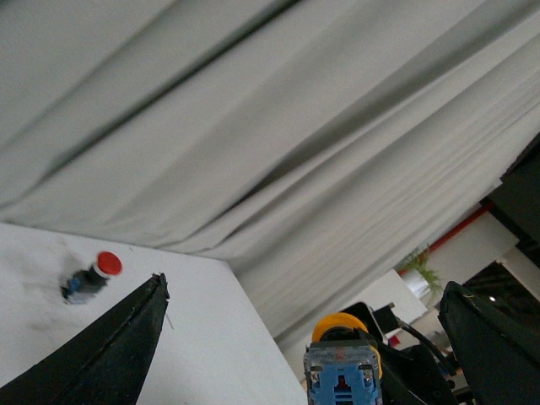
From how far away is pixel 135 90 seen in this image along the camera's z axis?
13.82 inches

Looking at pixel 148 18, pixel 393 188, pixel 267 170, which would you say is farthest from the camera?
pixel 393 188

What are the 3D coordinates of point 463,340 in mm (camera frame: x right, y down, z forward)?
(52, 36, 90)

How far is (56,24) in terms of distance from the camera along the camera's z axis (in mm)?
254

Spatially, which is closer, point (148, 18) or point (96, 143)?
point (148, 18)

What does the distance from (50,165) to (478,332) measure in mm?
438

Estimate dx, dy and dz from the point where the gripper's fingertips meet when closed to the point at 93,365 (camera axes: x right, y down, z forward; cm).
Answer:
(-4.4, 1.0, -3.6)

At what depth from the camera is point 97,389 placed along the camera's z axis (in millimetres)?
67

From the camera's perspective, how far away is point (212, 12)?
1.038ft

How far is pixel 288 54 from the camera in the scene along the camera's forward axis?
1.360ft

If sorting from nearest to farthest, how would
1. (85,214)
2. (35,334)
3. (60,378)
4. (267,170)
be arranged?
(60,378)
(35,334)
(85,214)
(267,170)

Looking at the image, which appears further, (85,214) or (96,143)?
(85,214)

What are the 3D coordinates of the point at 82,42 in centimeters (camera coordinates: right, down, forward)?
(-15.3, -13.4, 27.2)

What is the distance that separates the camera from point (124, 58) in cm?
31.2

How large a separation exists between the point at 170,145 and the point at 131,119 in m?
0.073

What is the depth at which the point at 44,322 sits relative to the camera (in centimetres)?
39.5

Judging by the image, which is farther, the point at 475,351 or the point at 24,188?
the point at 24,188

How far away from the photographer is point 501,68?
81.9cm

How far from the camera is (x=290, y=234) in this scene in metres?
0.984

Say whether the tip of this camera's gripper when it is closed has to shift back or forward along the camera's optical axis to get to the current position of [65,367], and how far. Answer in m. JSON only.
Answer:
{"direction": "back", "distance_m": 0.038}

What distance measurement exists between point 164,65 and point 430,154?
31.46 inches

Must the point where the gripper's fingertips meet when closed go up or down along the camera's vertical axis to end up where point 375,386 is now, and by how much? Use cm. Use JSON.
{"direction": "down", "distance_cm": 6.2}

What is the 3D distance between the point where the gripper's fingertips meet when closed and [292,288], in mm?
1121

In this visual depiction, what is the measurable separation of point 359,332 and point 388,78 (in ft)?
1.769

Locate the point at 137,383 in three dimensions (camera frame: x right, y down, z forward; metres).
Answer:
(-0.034, 0.045, 0.084)

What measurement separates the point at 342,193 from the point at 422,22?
50.8 centimetres

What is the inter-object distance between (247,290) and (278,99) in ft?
2.210
